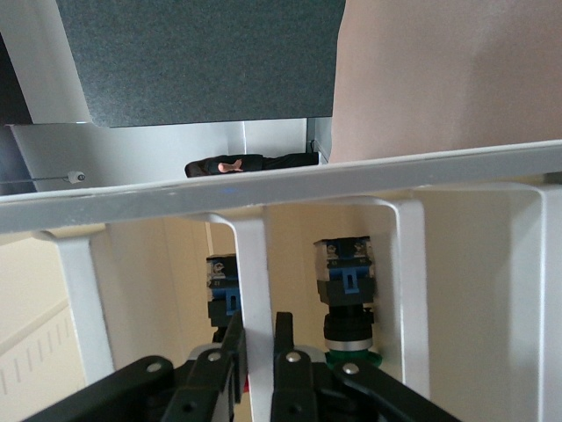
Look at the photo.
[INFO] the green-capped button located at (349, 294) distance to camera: 19.8 cm
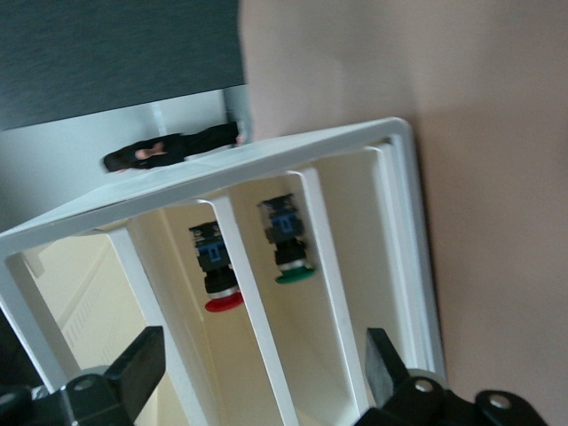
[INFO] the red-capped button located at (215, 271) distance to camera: 29.6 cm
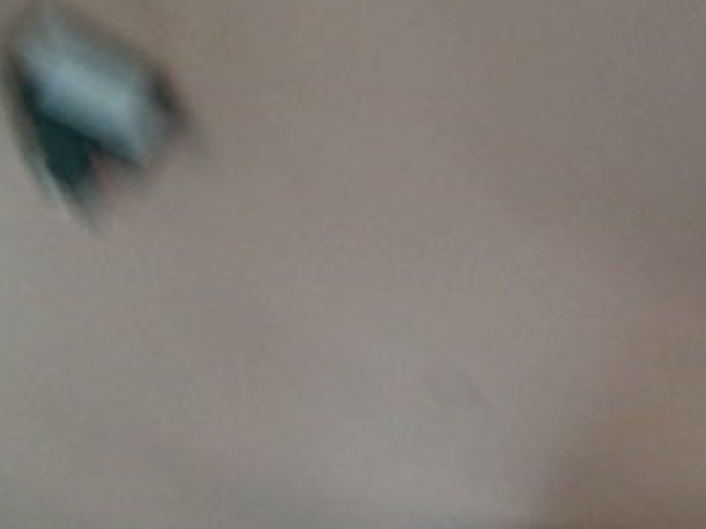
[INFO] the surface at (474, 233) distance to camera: 37.7 cm
